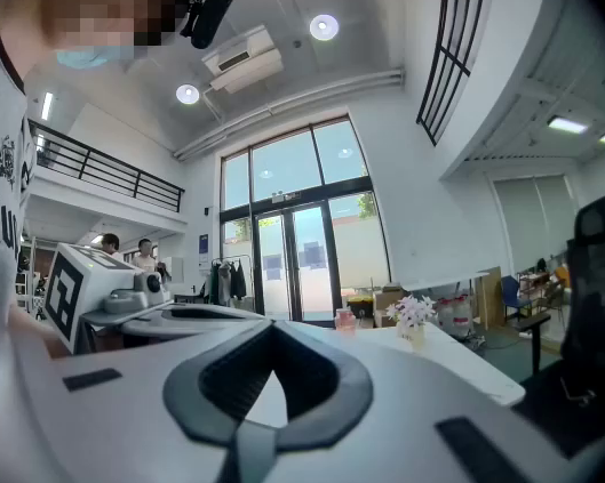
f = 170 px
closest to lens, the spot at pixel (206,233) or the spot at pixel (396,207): spot at pixel (396,207)
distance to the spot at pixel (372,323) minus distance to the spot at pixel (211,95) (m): -0.5
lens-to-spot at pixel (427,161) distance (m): 2.6
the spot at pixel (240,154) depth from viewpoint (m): 4.0
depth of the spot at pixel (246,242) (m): 3.6
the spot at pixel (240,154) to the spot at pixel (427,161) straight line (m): 4.1
